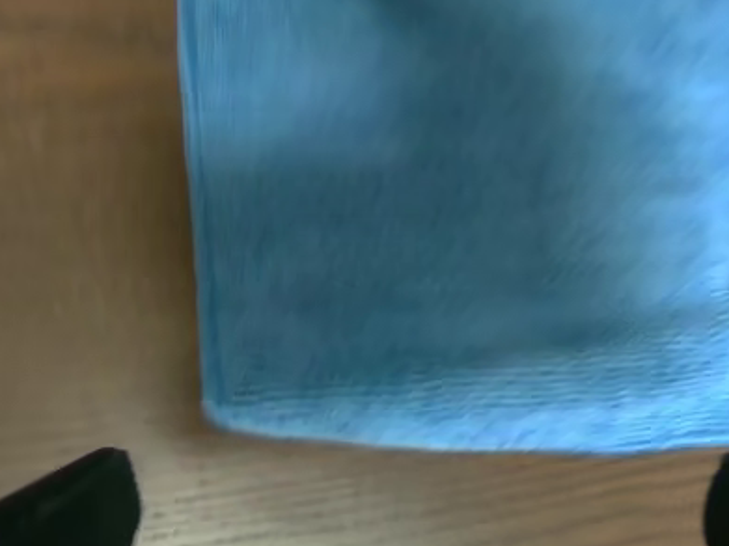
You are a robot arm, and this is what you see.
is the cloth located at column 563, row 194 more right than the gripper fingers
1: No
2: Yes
2
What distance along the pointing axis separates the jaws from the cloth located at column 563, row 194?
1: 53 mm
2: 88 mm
2
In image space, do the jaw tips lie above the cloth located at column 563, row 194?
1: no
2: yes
1
